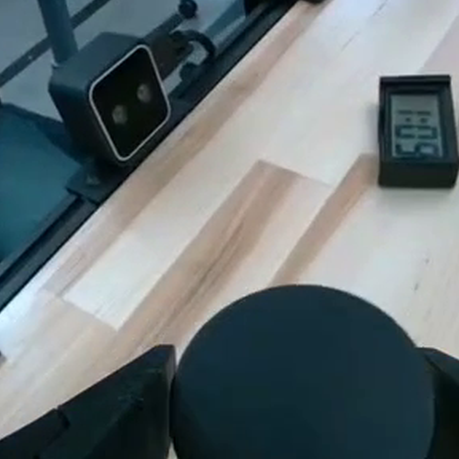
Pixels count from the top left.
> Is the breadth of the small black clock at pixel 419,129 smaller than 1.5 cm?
nope
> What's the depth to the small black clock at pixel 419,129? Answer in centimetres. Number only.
24.3
